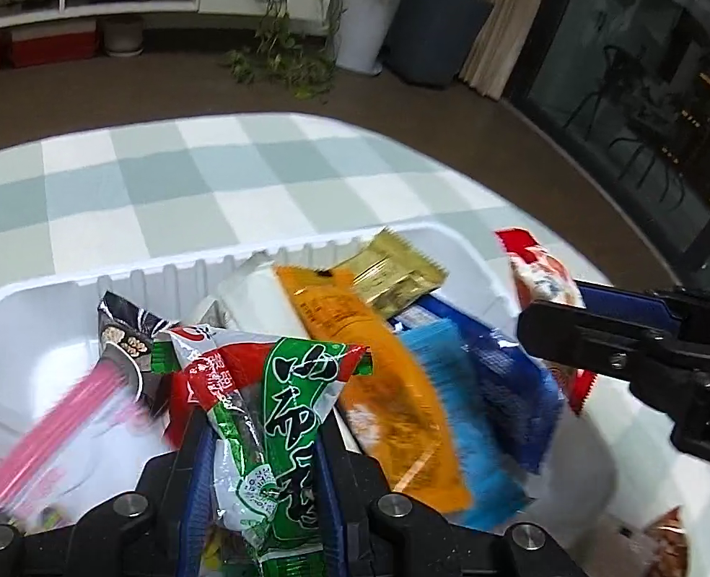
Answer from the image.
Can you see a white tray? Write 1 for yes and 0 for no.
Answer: 1
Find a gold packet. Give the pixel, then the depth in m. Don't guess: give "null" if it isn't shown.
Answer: (402, 271), 0.226 metres
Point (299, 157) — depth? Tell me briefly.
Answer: The camera is 0.352 metres from point (299, 157).
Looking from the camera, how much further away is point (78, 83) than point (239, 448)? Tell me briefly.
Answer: It's 1.073 metres farther away.
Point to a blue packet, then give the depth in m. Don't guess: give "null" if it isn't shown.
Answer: (478, 422), 0.192 metres
